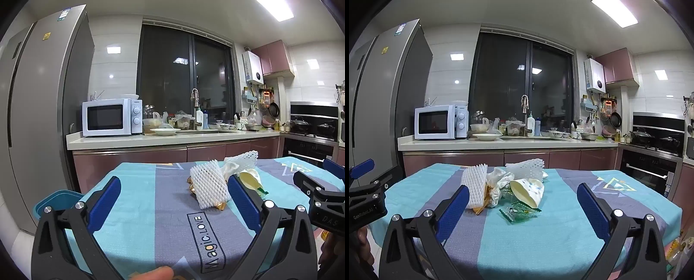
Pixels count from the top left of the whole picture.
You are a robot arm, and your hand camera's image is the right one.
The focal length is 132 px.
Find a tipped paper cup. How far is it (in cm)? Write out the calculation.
Location: (528, 191)
Edges: (512, 180), (542, 197)
Apparent span = sqrt((542 - 512)^2 + (197 - 180)^2) = 34 px
Real span ≈ 8.3 cm
Depth = focal length * real span / apparent span = 132 * 8.3 / 34 = 32.2 cm
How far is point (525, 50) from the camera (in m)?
1.420
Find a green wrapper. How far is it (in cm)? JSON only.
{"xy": [519, 212], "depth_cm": 25.5}
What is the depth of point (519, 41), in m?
1.371
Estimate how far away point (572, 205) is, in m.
0.296
